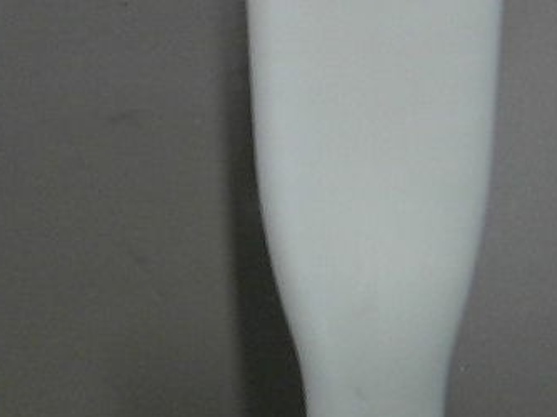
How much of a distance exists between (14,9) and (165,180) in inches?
3.25

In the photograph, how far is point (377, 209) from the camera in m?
0.14

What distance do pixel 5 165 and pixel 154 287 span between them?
0.241ft

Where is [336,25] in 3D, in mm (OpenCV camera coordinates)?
(10, -32, 134)

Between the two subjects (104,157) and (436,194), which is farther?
(104,157)

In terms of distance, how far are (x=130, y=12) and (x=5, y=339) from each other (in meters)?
0.14

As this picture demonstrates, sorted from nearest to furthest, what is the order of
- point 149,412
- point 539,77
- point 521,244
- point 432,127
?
point 432,127
point 539,77
point 521,244
point 149,412

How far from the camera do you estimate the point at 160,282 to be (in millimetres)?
309

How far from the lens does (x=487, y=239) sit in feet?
0.99

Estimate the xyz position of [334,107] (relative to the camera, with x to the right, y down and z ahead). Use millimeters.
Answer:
(10, -18, 136)

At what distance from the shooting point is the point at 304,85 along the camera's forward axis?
0.14 meters

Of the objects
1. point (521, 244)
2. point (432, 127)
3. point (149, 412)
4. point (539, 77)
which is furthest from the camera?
point (149, 412)

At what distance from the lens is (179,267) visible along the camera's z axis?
1.007 ft

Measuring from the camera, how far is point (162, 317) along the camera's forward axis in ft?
1.03

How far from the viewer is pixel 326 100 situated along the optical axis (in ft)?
0.45

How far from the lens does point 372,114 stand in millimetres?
135

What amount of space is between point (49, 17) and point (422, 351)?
7.74 inches

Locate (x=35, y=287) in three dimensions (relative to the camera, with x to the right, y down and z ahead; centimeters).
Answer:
(-9.6, 3.1, 31.0)

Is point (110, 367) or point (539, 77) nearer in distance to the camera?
point (539, 77)

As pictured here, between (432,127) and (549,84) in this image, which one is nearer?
(432,127)

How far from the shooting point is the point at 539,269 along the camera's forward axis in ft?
1.00

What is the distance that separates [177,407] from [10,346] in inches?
2.83

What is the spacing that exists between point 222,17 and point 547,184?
0.14 metres
